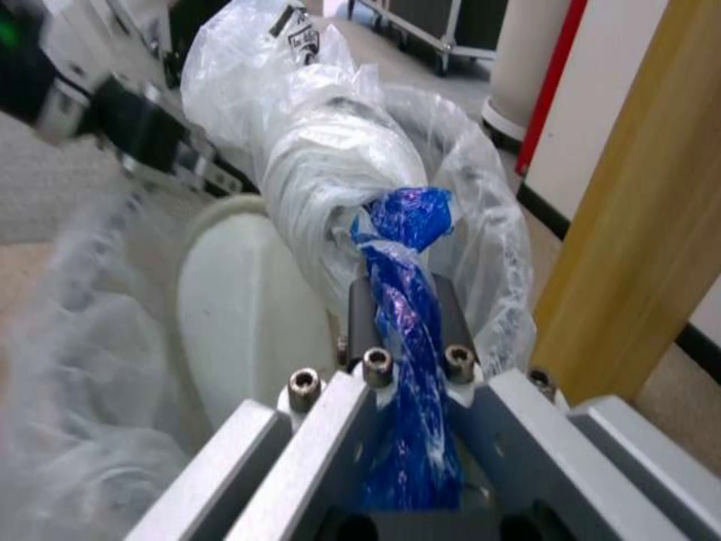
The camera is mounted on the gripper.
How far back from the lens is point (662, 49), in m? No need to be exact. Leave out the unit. 0.29
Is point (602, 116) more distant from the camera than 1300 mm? no
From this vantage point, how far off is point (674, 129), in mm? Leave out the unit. 304
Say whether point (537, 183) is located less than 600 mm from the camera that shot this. no
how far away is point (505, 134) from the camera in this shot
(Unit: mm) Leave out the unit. 1467
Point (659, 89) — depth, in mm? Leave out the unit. 299
